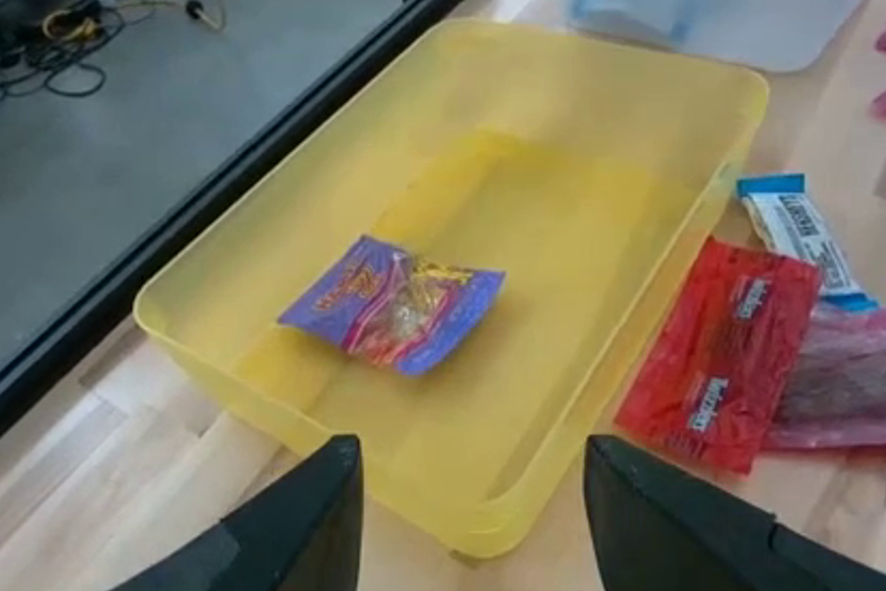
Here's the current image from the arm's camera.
Q1. how far left right up down to get on the yellow tray at pixel (531, 155)
No need to be exact. Answer in a sentence.
A1. Depth aside, aligning with the yellow tray at pixel (531, 155) needs a move of 6 cm right and 2 cm up.

Q2. Tell me the sideways offset of the red packet at pixel (698, 403) relative to the end effector. No need to be exact. Answer in a sentence.
A2. With respect to the gripper tips, the lateral displacement of the red packet at pixel (698, 403) is 10 cm right.

Q3. Determine the axial distance between the fingertips and the yellow tray at pixel (531, 155). No need to be exact. Answer in a sentence.
A3. The remaining forward travel before the fingers are even with the yellow tray at pixel (531, 155) is 33 cm.

